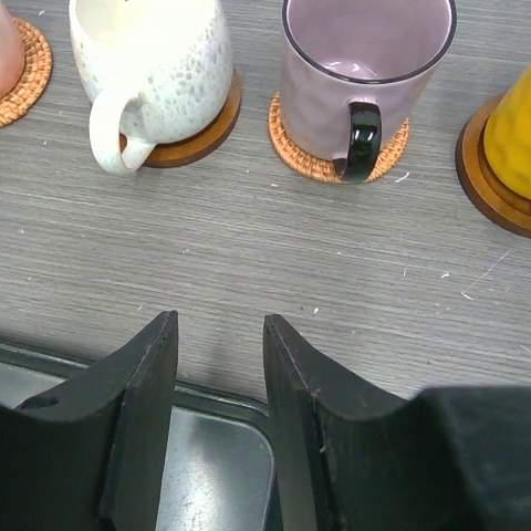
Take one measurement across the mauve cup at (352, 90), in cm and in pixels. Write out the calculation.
Real span ≈ 7.8 cm
Edge pixels: (280, 90), (422, 90)
Apparent span = 422 − 280 = 142 px
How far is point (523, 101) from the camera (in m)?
0.238
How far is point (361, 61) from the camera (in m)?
0.301
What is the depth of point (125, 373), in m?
0.091
